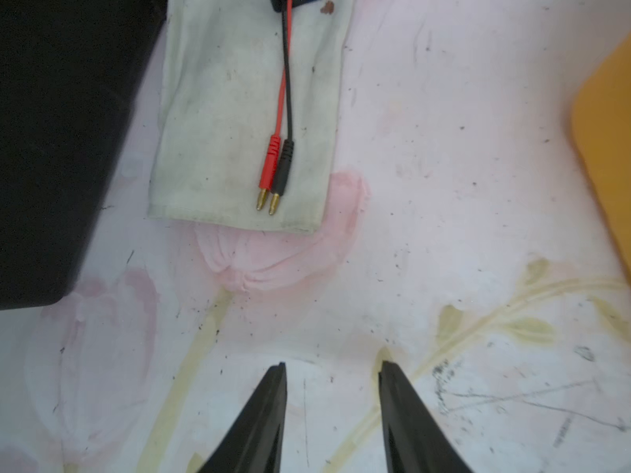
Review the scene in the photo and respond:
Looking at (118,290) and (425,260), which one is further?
(118,290)

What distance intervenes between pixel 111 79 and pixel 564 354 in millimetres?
302

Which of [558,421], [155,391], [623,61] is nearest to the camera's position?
[623,61]

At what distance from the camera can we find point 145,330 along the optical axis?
170 mm

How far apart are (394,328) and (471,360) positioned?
0.04m

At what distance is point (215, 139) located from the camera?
161mm

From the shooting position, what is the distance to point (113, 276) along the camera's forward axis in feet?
0.59

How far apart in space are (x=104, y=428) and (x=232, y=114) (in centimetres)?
18.8

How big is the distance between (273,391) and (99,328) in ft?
0.50

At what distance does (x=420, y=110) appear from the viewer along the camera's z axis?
6.62 inches

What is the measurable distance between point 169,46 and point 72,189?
0.341 ft

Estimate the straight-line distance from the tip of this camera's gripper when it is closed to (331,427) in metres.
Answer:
0.07

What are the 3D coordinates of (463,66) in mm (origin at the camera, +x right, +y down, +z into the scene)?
(100, -107, 169)

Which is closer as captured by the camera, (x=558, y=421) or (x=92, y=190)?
(x=558, y=421)

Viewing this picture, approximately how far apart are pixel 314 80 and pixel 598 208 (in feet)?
0.61

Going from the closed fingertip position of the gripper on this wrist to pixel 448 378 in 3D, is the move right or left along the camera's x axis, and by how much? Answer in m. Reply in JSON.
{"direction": "right", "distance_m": 0.065}

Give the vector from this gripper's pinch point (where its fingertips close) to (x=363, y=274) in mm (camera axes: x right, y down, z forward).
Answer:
(22, -27, 61)

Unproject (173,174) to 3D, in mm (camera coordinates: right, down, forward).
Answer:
(-80, -33, 158)

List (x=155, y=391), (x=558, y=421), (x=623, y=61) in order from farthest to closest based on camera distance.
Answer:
1. (x=155, y=391)
2. (x=558, y=421)
3. (x=623, y=61)

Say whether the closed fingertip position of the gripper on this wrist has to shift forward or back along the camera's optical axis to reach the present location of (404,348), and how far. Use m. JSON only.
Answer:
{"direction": "forward", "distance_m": 0.051}

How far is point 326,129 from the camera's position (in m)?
0.17

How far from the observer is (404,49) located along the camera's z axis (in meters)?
0.18

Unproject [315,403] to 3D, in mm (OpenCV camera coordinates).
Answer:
(1, 86, 149)

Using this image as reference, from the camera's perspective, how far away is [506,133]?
0.516 ft

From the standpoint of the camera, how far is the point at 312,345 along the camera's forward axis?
154 mm

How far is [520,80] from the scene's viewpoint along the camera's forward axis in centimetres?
16.1

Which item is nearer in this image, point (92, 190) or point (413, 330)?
point (413, 330)
